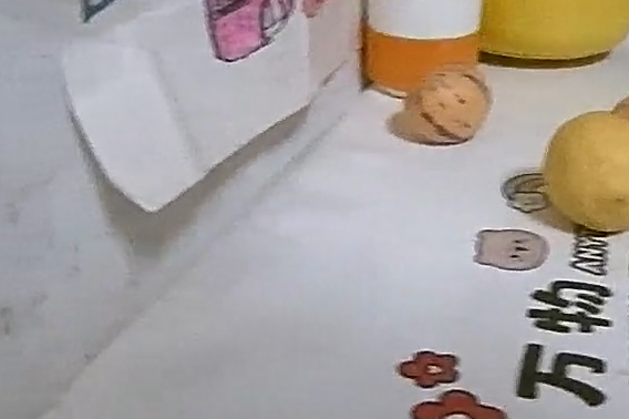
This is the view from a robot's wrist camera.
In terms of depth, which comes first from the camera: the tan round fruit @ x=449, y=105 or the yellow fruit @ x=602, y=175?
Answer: The yellow fruit is in front.
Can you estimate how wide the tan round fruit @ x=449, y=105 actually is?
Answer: I'd estimate 5.6 cm.
